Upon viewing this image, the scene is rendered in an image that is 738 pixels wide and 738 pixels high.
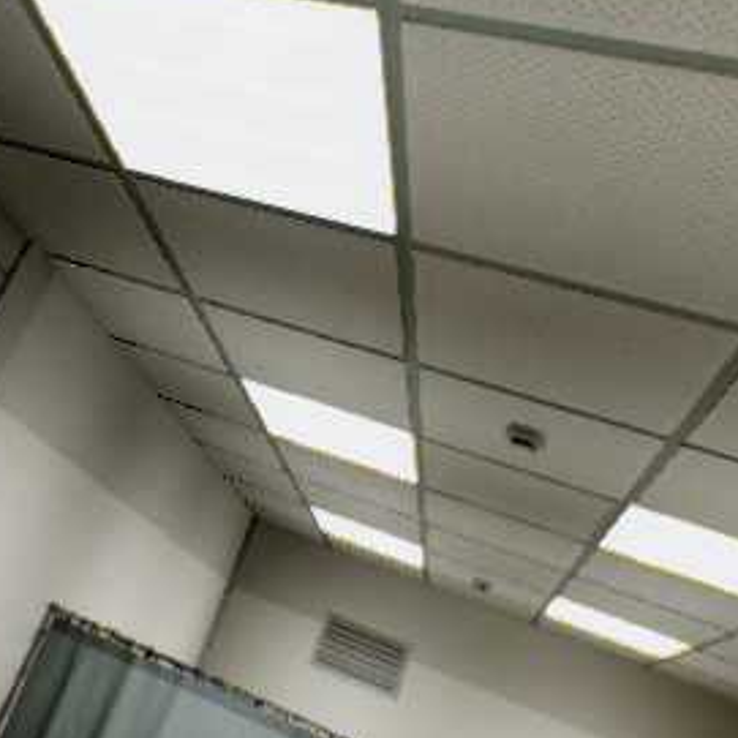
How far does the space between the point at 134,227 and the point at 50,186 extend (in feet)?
1.18

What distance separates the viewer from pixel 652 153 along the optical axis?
1936 millimetres

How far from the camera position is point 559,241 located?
2392 mm

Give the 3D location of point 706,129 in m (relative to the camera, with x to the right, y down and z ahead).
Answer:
(0.68, -0.50, 1.81)

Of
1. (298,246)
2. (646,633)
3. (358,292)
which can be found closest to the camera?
(298,246)

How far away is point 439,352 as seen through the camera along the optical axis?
11.2 ft

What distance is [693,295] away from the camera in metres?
2.44

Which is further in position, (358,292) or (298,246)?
(358,292)

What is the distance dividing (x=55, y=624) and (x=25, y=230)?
7.78 ft

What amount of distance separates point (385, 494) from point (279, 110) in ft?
13.5

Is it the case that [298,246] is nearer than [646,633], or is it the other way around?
[298,246]

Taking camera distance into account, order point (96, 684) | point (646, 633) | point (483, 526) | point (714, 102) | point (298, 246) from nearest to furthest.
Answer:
point (714, 102)
point (298, 246)
point (96, 684)
point (483, 526)
point (646, 633)

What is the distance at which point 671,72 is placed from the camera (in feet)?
5.54

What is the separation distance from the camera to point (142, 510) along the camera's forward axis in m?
6.17

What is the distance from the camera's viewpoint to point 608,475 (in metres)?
4.08

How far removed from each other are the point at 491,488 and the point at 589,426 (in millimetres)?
1445

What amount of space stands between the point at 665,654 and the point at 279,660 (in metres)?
3.49

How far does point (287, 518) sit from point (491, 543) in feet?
9.31

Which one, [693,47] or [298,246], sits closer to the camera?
[693,47]

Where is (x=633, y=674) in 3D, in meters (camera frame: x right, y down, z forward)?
(2.31, 2.64, 8.78)

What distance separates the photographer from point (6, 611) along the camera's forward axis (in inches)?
186

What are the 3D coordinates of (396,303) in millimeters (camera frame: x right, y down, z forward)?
(83, -253, 3124)

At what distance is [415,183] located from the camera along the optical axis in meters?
2.35
